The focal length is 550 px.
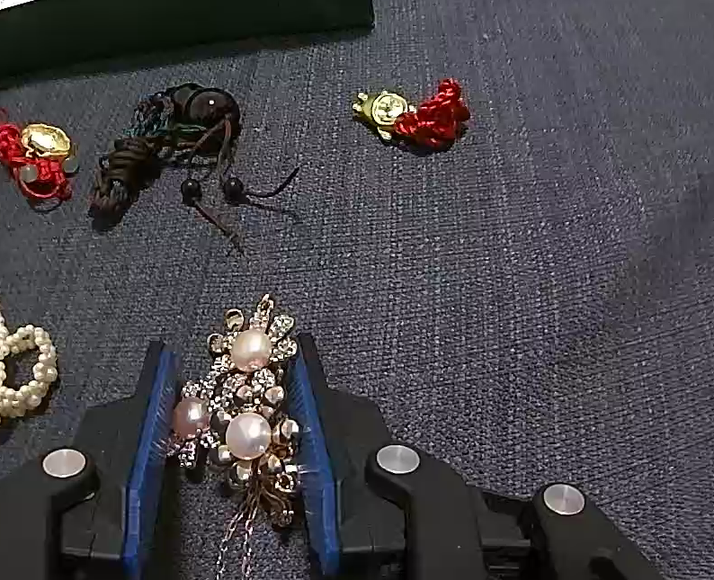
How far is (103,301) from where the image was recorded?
141 millimetres

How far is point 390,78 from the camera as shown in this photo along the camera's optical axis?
177 millimetres

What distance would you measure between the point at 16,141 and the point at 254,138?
0.087m

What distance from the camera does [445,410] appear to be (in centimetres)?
12.4

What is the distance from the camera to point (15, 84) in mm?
192

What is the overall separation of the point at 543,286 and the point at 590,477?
50mm

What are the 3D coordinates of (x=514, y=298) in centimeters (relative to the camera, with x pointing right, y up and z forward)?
(4.0, -0.3, 13.6)

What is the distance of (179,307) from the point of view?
0.457 ft

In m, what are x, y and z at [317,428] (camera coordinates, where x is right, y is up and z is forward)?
(-0.006, -0.024, 0.092)

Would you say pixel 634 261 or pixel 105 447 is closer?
pixel 105 447

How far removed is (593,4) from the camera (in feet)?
0.647

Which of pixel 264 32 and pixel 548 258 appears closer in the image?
pixel 548 258

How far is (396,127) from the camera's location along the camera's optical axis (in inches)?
6.28

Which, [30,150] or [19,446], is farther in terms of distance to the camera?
[30,150]

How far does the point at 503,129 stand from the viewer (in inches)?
6.47

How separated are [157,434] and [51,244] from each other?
0.096 m

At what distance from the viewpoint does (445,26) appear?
7.51 inches

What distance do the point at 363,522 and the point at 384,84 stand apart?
0.143 m

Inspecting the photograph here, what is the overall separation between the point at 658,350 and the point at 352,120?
0.114m

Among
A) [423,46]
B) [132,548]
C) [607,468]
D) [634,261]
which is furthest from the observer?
[423,46]

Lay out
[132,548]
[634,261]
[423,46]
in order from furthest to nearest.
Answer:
[423,46] > [634,261] > [132,548]

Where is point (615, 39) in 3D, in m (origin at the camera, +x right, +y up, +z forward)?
(0.108, 0.092, 0.185)

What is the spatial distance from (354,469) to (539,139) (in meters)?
0.121
